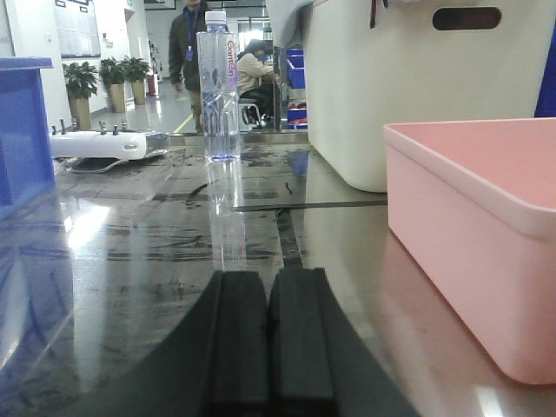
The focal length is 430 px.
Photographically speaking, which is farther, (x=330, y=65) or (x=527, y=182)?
(x=330, y=65)

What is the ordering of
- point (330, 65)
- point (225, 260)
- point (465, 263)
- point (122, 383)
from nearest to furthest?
point (122, 383)
point (465, 263)
point (225, 260)
point (330, 65)

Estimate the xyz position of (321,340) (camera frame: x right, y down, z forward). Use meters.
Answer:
(0.010, 0.029, 0.082)

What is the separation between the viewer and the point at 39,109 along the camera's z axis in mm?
516

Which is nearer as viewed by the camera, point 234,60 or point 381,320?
point 381,320

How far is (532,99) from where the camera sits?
0.495m

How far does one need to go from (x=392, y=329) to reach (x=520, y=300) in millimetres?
83

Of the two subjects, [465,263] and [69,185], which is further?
[69,185]

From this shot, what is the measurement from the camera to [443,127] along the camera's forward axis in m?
0.404

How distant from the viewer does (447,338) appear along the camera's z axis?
0.264m

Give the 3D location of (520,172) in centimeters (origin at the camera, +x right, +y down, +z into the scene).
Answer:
(24.2, -1.7, 41.7)

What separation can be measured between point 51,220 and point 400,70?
402 mm

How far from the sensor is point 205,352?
3.04 inches

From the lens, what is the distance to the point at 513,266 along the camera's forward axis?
21.3cm

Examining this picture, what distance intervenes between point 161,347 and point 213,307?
1.6 cm

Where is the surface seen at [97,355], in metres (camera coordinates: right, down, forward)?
(-0.100, 0.097, 0.253)

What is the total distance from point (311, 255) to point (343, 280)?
0.048 metres

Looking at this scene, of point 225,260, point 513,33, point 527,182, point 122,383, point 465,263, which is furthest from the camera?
point 513,33

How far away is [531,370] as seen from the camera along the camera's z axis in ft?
0.719

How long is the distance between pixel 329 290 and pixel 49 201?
19.24 inches

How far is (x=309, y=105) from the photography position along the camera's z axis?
0.722m

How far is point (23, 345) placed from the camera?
262 millimetres

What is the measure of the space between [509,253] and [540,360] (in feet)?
0.184
